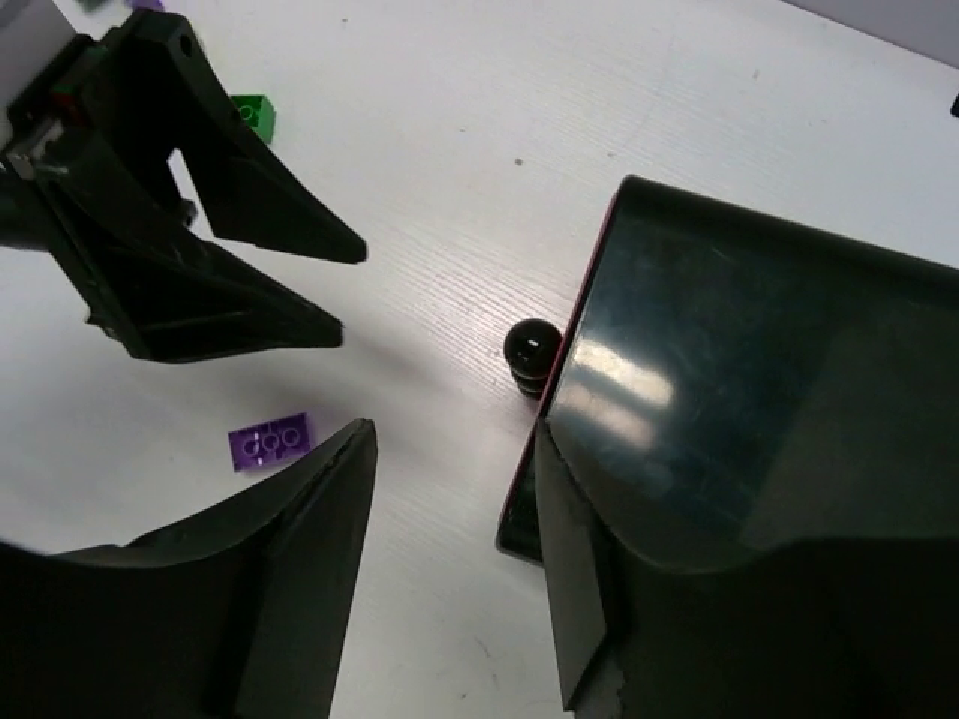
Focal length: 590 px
If the gripper moved right, as seen from its wrist camera, would that carry it toward the lime-green lego @ column 258, row 113?
no

After a left-right mirror of this image, would the purple lego @ column 280, row 441 sit in the right or left half?
right

To get the lime-green lego @ column 258, row 113 more centred, should the arm rotate the camera a bit left?
yes

Turn the image upside down: which of the lime-green lego @ column 258, row 113 or the purple lego @ column 280, row 441 would now appear lower?
the lime-green lego

